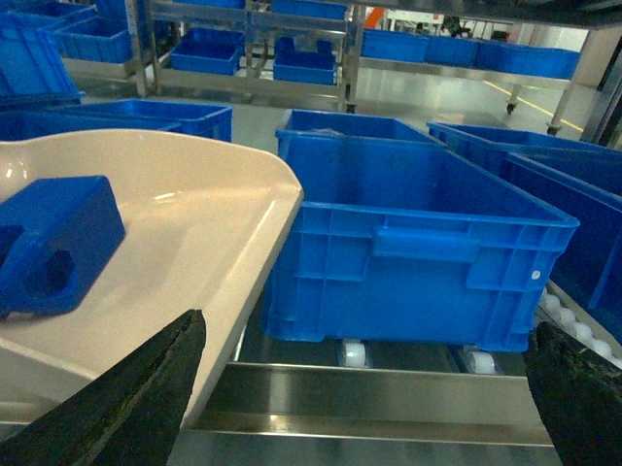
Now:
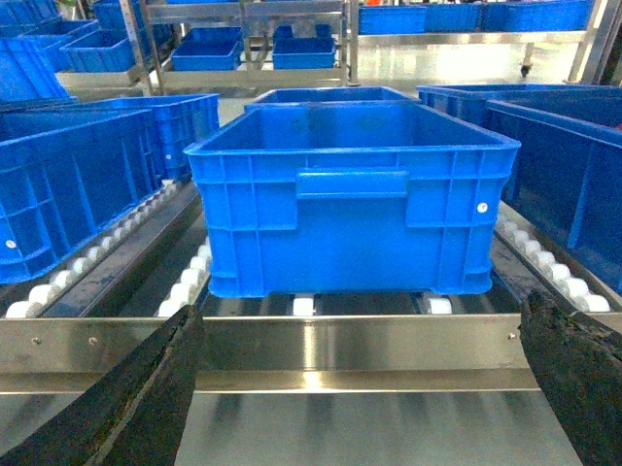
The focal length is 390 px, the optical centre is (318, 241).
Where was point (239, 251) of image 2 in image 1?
[302, 297]
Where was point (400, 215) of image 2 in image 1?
[460, 275]
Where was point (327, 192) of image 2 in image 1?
[402, 253]
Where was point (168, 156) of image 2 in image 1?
hidden
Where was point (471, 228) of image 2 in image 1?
[524, 293]
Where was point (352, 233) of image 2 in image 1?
[414, 288]
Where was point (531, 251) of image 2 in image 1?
[551, 306]
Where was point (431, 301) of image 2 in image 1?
[475, 355]
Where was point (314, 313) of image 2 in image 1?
[365, 362]
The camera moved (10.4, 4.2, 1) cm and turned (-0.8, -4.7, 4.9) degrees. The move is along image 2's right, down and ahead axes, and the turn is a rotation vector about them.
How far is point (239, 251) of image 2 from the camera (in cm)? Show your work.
Match in image 1: (302, 297)
Lens distortion: small
Corrected for the turn = (302, 297) rotated by (0.8, 4.7, -4.9) degrees = (339, 291)
Disparity in x = 339 - 239 = 100 px
Pixels from centre = 339 - 318 = 21 px
Depth = (focal length * move right - pixels from centre * move ahead) / disparity = (390 * 10.4 - 21 * 1) / 100 = (4056 - 21) / 100 = 4035 / 100 = 40.4 cm
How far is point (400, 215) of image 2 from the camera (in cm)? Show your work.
Match in image 1: (460, 275)
Lens distortion: small
Corrected for the turn = (460, 275) rotated by (0.8, 4.7, -4.9) degrees = (500, 257)
Disparity in x = 500 - 400 = 100 px
Pixels from centre = 500 - 318 = 182 px
Depth = (focal length * move right - pixels from centre * move ahead) / disparity = (390 * 10.4 - 182 * 1) / 100 = (4056 - 182) / 100 = 3874 / 100 = 38.7 cm
